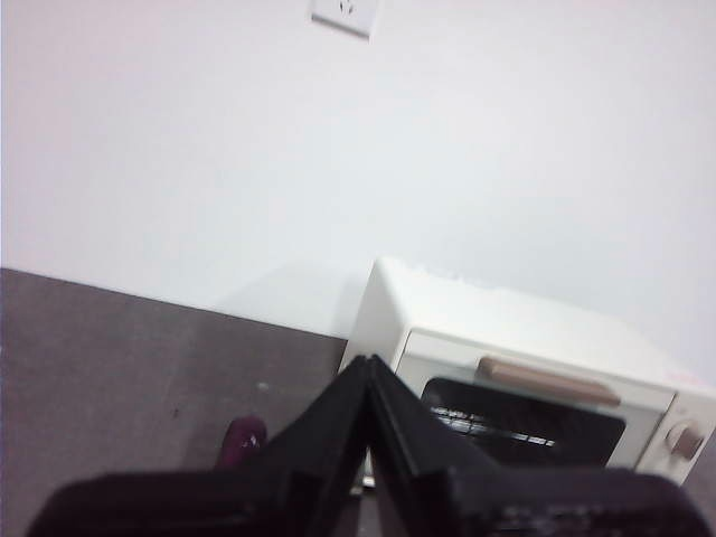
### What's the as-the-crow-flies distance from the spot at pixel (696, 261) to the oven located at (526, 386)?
632 millimeters.

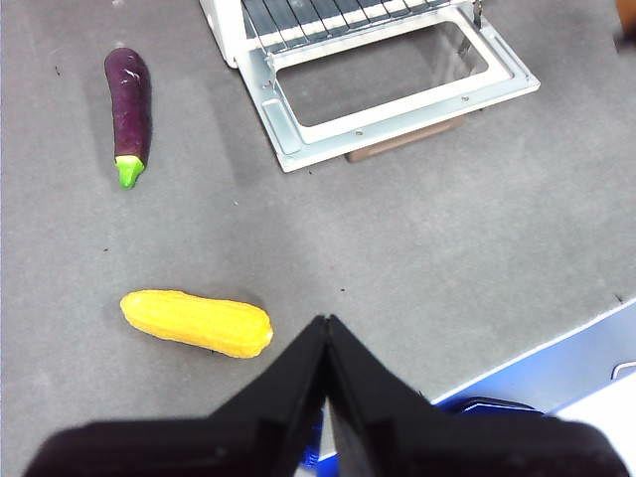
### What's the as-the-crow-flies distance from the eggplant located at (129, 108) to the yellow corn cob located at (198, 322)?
251 millimeters.

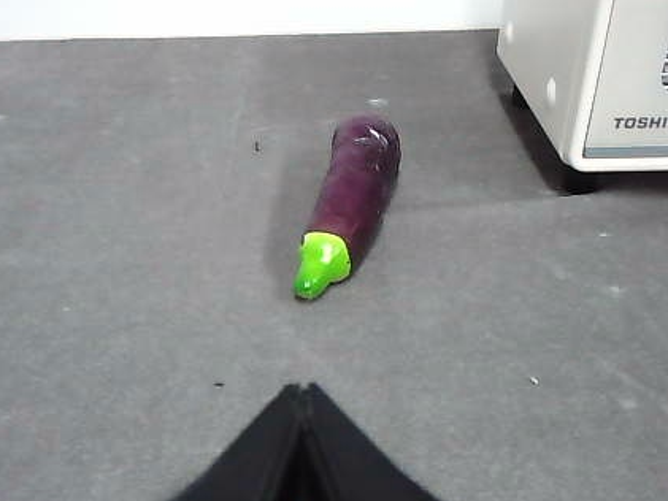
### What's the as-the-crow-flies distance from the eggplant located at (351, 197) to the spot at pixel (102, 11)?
484 millimeters.

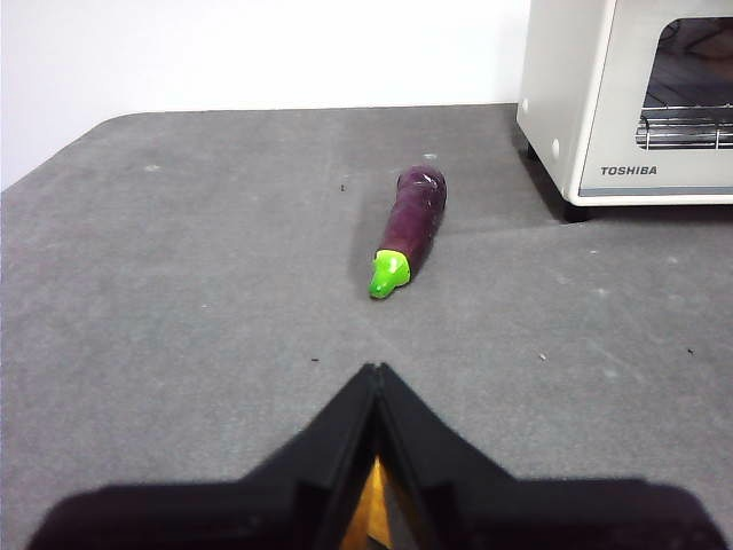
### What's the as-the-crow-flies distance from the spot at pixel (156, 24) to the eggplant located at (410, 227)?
536 millimeters.

